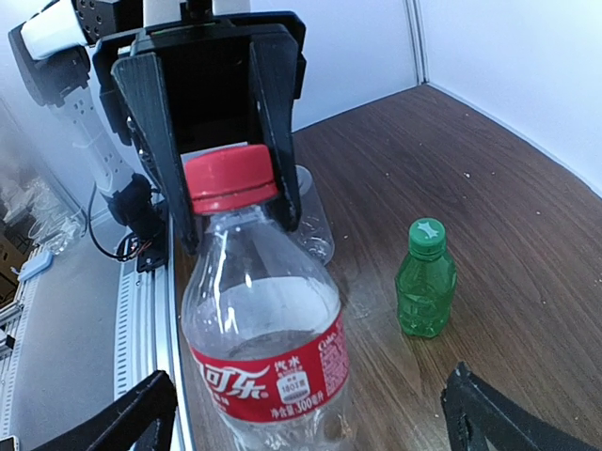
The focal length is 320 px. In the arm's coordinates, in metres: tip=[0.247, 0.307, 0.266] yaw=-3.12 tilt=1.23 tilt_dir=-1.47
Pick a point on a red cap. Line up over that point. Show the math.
Red cap: pixel (229, 178)
Spot straight below the gripper: (320, 404)
Error right in the picture ≈ -0.010 m
Error up in the picture ≈ 0.047 m
Picture right, in the arm's axes = (cos(yaw), sin(yaw)) = (cos(-3.12), sin(-3.12)) = (-1.000, -0.022)
Picture up, in the arm's axes = (-sin(yaw), cos(yaw)) = (0.022, -1.000)
Move = error right * picture right + error up * picture up = -0.010 * (-1.000, -0.022) + 0.047 * (0.022, -1.000) = (0.011, -0.047) m
New position = tip + move = (0.247, 0.307) + (0.011, -0.047) = (0.258, 0.260) m
Length of the move = sqrt(0.011^2 + (-0.047)^2) = 0.048 m
Lined up before the move (within 0.02 m)? 0.048 >= 0.02, so no
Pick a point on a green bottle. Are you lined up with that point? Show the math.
Green bottle: pixel (425, 281)
Spot straight below the gripper: (320, 404)
Error right in the picture ≈ 0.071 m
Error up in the picture ≈ 0.124 m
Picture right, in the arm's axes = (cos(yaw), sin(yaw)) = (cos(-3.12), sin(-3.12)) = (-1.000, -0.022)
Picture up, in the arm's axes = (-sin(yaw), cos(yaw)) = (0.022, -1.000)
Move = error right * picture right + error up * picture up = 0.071 * (-1.000, -0.022) + 0.124 * (0.022, -1.000) = (-0.068, -0.126) m
New position = tip + move = (0.247, 0.307) + (-0.068, -0.126) = (0.179, 0.181) m
Length of the move = sqrt((-0.068)^2 + (-0.126)^2) = 0.143 m
Lined up (within 0.02 m)? 0.143 >= 0.02, so no
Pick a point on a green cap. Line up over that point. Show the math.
Green cap: pixel (427, 232)
Spot straight below the gripper: (320, 404)
Error right in the picture ≈ 0.075 m
Error up in the picture ≈ 0.137 m
Picture right, in the arm's axes = (cos(yaw), sin(yaw)) = (cos(-3.12), sin(-3.12)) = (-1.000, -0.022)
Picture up, in the arm's axes = (-sin(yaw), cos(yaw)) = (0.022, -1.000)
Move = error right * picture right + error up * picture up = 0.075 * (-1.000, -0.022) + 0.137 * (0.022, -1.000) = (-0.072, -0.139) m
New position = tip + move = (0.247, 0.307) + (-0.072, -0.139) = (0.175, 0.168) m
Length of the move = sqrt((-0.072)^2 + (-0.139)^2) = 0.157 m
Lined up before the move (within 0.02 m)? 0.157 >= 0.02, so no
